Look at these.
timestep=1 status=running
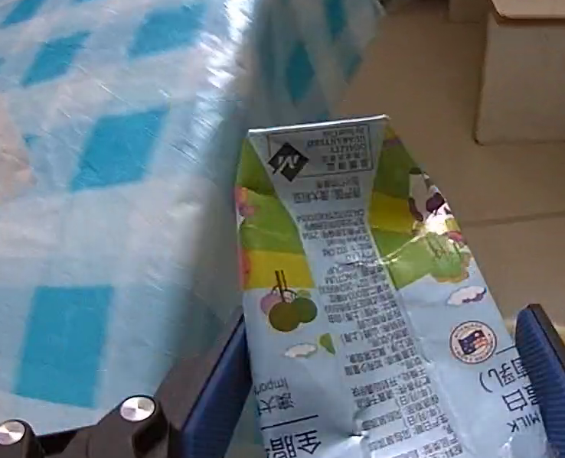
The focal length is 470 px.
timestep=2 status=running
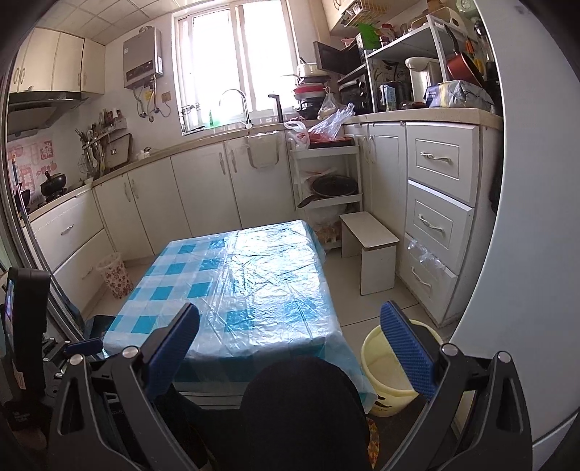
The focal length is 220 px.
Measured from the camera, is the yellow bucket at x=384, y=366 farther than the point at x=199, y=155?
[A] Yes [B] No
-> B
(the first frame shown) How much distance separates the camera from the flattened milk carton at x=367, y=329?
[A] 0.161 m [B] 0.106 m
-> B
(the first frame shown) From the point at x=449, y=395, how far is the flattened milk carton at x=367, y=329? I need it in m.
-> 0.025 m.
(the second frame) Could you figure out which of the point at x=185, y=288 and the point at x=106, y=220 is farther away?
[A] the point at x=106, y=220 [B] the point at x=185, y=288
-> A
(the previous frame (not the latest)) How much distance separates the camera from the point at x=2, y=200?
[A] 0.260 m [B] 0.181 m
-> A
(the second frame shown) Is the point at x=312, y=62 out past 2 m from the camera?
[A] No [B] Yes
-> A
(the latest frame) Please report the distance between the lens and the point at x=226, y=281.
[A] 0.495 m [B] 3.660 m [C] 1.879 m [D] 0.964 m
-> A
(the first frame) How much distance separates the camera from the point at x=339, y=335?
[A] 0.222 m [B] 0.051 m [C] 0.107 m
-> C
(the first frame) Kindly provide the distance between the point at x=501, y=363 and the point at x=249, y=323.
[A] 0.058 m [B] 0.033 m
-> A
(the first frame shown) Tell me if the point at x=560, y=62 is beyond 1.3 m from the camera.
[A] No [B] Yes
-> A
